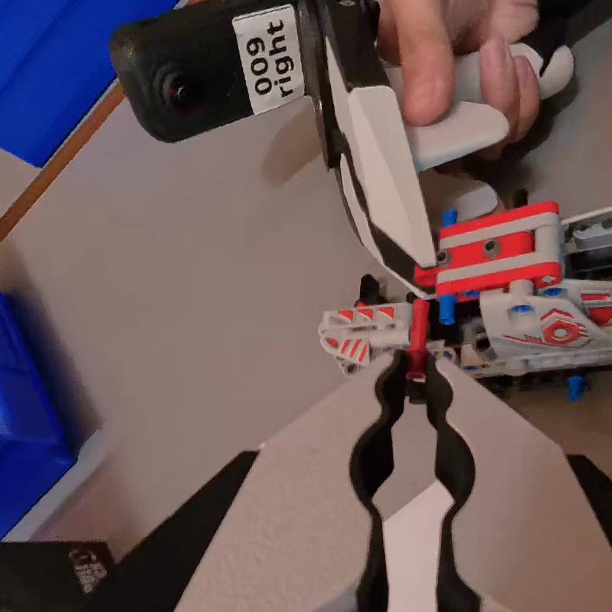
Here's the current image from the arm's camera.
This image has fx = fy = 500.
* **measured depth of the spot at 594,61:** 11 in
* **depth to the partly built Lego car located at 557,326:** 5 in
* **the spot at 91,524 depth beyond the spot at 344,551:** 10 in
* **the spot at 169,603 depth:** 3 in
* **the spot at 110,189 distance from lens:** 18 in
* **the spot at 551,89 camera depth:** 9 in
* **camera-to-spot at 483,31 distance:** 9 in
